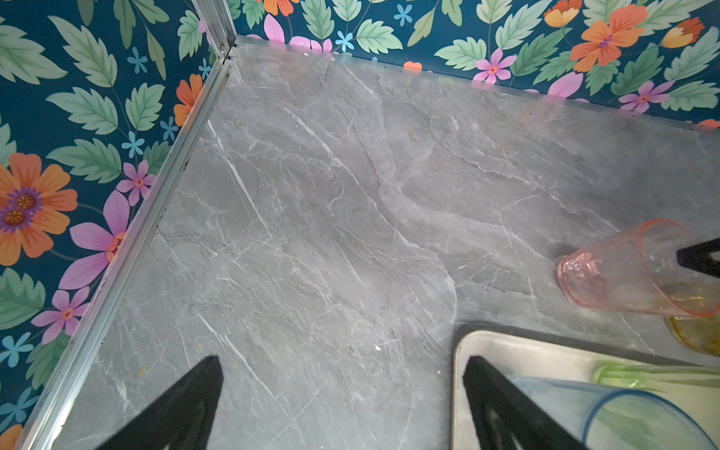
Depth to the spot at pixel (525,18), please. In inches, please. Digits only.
14.1

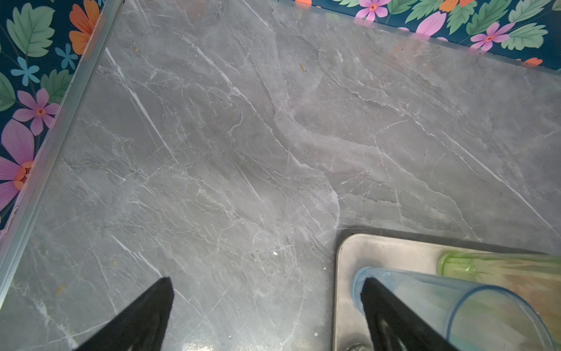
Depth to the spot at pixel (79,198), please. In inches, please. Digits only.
9.9

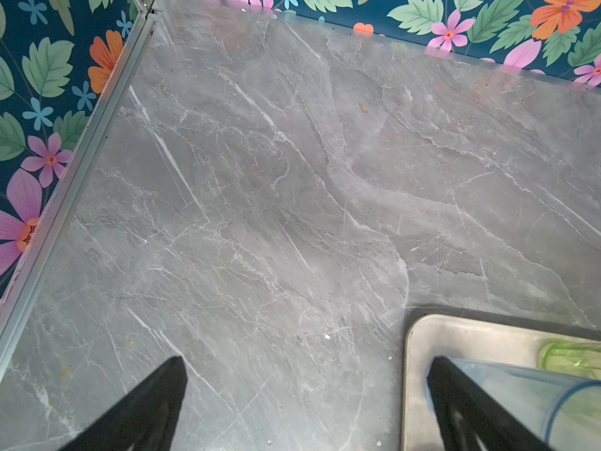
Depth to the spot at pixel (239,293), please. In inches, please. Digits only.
10.9

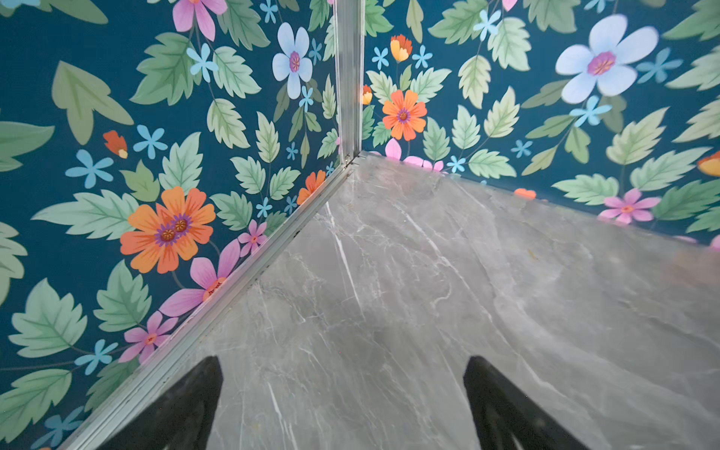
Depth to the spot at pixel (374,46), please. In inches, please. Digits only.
17.3

